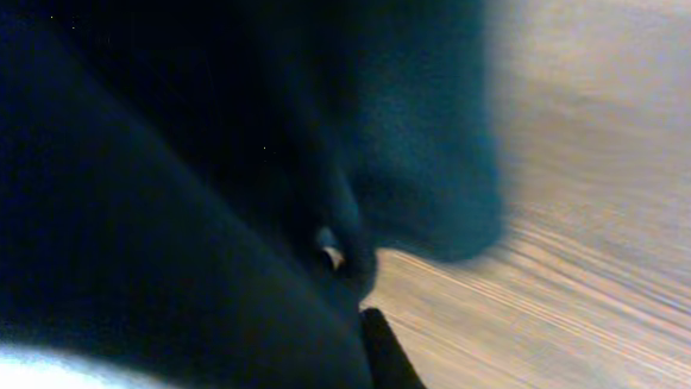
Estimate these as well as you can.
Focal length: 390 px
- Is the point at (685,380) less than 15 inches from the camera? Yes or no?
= yes
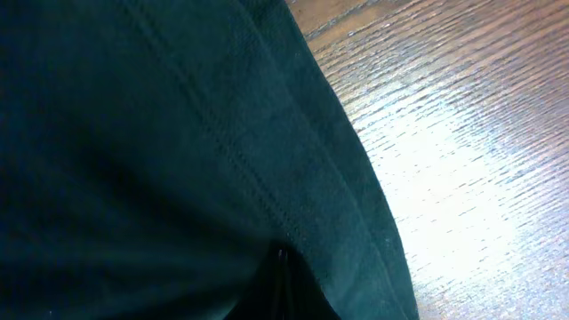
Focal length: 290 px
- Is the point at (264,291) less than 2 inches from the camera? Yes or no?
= no
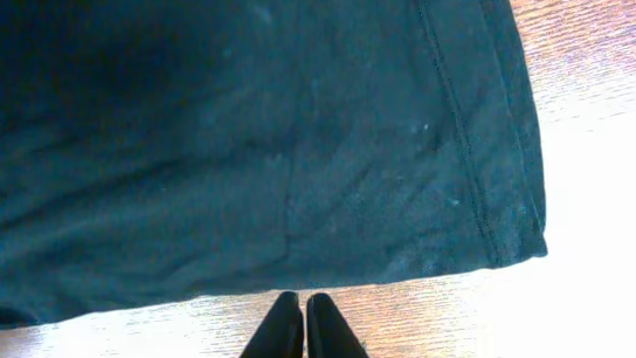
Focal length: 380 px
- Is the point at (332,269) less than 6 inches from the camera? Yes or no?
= no
